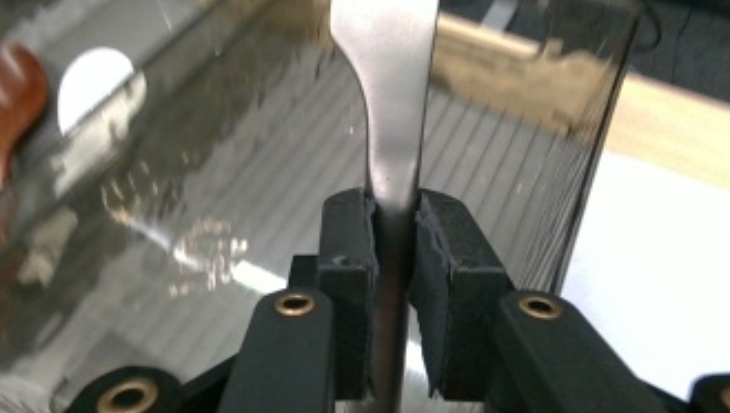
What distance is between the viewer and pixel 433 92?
0.289 m

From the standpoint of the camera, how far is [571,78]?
0.252 m

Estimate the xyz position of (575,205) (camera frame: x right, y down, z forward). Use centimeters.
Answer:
(7.0, 0.0, 16.5)

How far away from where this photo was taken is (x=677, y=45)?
142.3 centimetres

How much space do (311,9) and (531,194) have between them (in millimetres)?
164

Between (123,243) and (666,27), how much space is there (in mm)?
1696

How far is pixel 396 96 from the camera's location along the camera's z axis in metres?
0.090

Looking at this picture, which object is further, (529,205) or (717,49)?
(717,49)

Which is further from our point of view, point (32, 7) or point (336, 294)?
point (32, 7)

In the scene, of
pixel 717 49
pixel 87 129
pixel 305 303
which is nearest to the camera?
pixel 305 303

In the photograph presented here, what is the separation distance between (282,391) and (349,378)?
0.026 m

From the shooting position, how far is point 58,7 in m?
0.310

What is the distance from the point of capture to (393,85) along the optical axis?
90mm

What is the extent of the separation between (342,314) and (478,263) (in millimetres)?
22

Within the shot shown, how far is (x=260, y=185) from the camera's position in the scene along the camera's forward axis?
0.805 ft

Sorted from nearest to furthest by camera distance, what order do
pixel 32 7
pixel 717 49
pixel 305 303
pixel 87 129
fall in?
pixel 305 303 < pixel 87 129 < pixel 32 7 < pixel 717 49

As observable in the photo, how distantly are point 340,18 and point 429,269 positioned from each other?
0.048m

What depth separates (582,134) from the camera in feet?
0.784

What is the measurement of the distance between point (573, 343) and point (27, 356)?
217mm

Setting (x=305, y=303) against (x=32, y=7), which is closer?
(x=305, y=303)

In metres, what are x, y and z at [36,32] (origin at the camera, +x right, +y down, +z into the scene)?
(-0.214, -0.114, 0.299)

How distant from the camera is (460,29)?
0.862ft

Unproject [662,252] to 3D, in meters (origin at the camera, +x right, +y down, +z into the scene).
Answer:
(0.141, 0.021, 0.235)
